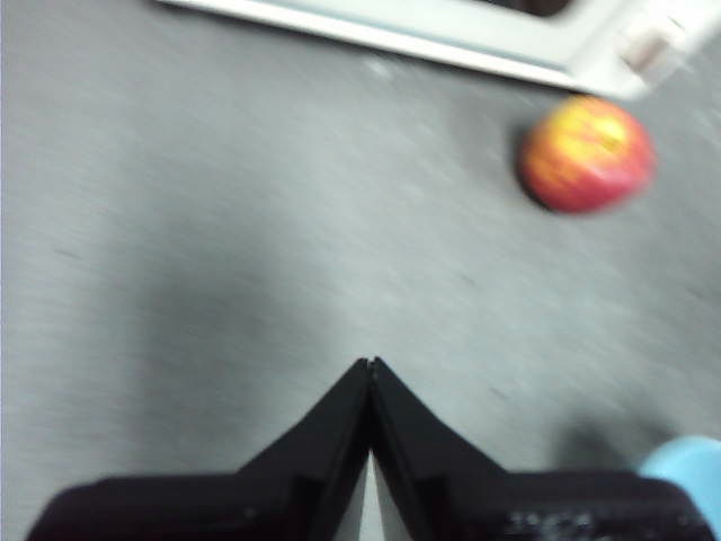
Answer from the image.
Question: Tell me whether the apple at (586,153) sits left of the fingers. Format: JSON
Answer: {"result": false}

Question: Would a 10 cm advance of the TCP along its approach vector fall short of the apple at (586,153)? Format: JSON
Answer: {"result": true}

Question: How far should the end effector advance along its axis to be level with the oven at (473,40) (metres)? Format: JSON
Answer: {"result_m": 0.268}

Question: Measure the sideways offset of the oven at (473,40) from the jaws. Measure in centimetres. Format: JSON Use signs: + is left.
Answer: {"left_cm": -7.1}

